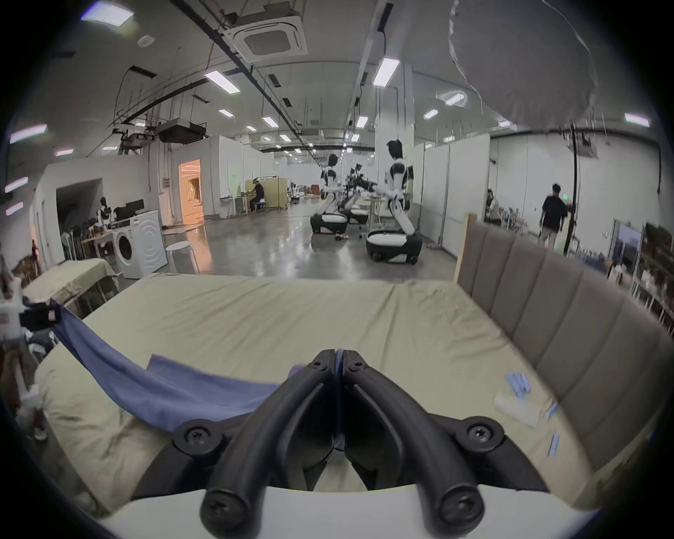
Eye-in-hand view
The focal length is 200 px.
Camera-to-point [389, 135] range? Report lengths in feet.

16.3 feet.

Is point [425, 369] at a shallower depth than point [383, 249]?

Yes.

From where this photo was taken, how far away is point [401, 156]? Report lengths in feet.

7.0 feet.

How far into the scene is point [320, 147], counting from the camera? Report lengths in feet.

22.8 feet.

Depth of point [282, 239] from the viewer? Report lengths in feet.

12.1 feet.

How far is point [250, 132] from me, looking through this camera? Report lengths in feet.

21.0 feet.

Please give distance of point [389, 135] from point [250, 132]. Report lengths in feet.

18.0 feet.

